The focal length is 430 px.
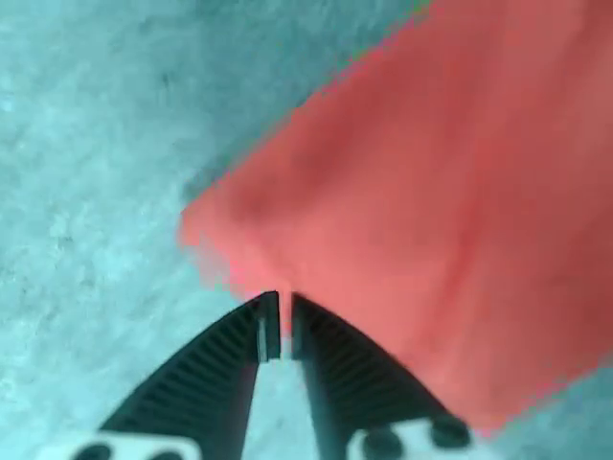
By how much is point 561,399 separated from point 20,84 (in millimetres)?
244

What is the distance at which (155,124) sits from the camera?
0.497 ft

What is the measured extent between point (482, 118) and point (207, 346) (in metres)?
0.113

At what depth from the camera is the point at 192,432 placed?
79 mm

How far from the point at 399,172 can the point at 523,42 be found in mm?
55

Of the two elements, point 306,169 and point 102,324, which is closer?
point 306,169

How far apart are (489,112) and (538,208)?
40mm

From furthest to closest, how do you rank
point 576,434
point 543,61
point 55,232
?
point 576,434 > point 55,232 > point 543,61

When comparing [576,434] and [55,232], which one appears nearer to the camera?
[55,232]

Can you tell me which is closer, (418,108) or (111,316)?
(418,108)

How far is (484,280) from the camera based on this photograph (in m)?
0.158

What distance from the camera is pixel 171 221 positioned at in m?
0.163

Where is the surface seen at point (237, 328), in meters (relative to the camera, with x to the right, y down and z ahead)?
(-0.018, 0.026, 0.113)

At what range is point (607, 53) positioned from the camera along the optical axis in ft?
0.445

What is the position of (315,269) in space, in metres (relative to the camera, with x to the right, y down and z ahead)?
(0.004, 0.014, 0.157)

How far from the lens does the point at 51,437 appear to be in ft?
0.655

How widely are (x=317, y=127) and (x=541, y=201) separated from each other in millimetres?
84

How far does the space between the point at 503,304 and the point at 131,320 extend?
0.147m

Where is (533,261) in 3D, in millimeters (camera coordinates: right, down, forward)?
(84, 11, 160)

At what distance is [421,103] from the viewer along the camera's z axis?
0.473 ft

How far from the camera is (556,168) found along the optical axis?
150mm

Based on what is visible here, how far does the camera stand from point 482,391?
0.184 metres

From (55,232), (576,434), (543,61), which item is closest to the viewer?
(543,61)
